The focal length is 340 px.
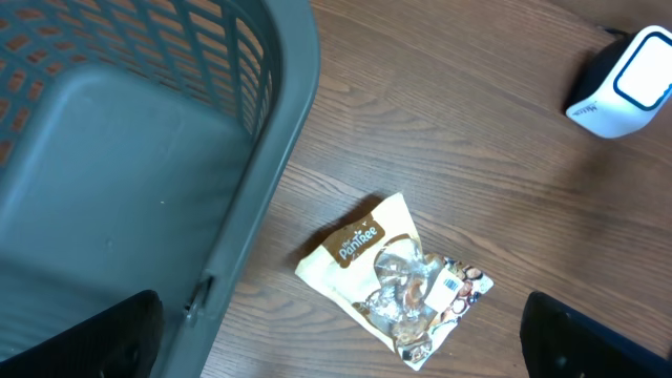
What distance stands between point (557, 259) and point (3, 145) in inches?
27.35

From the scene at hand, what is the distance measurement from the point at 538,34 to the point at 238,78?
1.536 feet

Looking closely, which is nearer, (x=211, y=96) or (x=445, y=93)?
(x=211, y=96)

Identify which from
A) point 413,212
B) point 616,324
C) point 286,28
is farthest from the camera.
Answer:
point 616,324

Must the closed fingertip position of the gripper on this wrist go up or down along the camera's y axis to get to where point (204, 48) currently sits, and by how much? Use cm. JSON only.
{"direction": "up", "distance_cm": 13.8}

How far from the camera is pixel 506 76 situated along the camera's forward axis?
49.2 cm

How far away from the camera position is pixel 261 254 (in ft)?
1.380

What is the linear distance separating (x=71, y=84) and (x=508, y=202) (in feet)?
1.858

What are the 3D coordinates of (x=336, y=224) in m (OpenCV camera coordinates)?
(-0.002, 0.043, 0.438)

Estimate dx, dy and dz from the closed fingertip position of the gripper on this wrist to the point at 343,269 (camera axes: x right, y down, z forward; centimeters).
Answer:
(0.8, 6.1, 31.2)

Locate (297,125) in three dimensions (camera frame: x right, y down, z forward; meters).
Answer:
(-0.019, -0.030, 0.158)

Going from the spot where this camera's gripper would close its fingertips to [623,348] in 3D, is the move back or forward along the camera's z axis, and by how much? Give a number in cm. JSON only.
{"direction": "back", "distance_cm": 3.1}

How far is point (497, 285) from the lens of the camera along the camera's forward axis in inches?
18.50

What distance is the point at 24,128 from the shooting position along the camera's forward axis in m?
0.363

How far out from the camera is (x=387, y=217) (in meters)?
0.423

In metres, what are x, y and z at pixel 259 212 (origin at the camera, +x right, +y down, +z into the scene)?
(-0.035, 0.010, 0.153)

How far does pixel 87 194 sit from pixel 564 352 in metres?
0.456

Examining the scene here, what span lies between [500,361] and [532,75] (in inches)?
16.23

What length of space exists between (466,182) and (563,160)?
0.526ft

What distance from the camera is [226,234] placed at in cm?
14.9

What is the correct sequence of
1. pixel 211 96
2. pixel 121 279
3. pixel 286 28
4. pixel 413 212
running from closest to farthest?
1. pixel 286 28
2. pixel 211 96
3. pixel 121 279
4. pixel 413 212

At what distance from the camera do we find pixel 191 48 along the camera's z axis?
0.857ft

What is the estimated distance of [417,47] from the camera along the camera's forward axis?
0.472m

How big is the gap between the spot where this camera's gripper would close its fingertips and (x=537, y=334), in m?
0.051

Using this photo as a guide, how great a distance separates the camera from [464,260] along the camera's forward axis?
0.465m

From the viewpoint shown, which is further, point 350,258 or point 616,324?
point 616,324

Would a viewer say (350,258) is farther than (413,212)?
No
